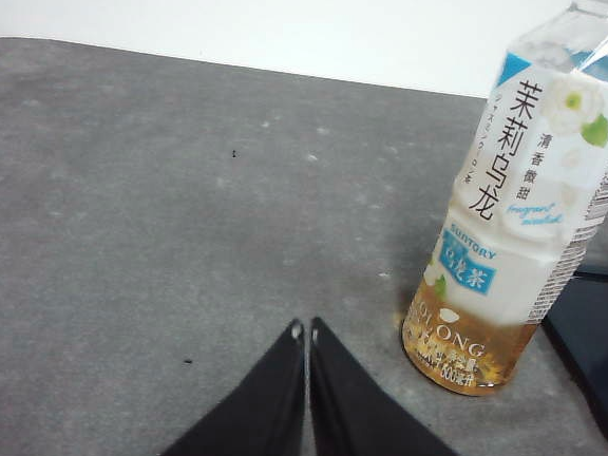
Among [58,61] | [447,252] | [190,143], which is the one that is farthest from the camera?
[58,61]

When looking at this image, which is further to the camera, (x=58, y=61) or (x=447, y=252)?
(x=58, y=61)

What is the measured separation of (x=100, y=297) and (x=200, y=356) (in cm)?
7.4

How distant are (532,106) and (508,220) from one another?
46mm

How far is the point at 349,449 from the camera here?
70 mm

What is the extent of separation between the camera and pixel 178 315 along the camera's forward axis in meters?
0.282

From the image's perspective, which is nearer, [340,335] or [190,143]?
[340,335]

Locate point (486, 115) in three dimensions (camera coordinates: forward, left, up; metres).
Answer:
(0.206, -0.079, 0.049)

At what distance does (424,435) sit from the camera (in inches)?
2.86

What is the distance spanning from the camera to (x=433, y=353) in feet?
0.825

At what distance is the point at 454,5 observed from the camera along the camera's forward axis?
0.655m

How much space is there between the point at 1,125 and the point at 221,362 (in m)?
0.346

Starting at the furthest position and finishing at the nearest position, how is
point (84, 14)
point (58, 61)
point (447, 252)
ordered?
point (84, 14) → point (58, 61) → point (447, 252)

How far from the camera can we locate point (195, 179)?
0.413m

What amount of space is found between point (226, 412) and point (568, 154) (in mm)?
156

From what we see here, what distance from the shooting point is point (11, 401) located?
0.224 m

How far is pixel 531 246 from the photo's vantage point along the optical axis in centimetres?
19.6

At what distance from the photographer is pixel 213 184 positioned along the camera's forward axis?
1.345 feet

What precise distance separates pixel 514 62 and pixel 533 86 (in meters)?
0.016

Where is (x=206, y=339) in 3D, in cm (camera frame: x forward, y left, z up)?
(27.0, 5.4, -6.2)

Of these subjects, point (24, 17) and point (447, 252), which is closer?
point (447, 252)

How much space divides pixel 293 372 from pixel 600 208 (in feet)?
0.487

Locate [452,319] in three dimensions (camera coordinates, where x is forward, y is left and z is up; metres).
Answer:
(0.235, -0.072, -0.045)
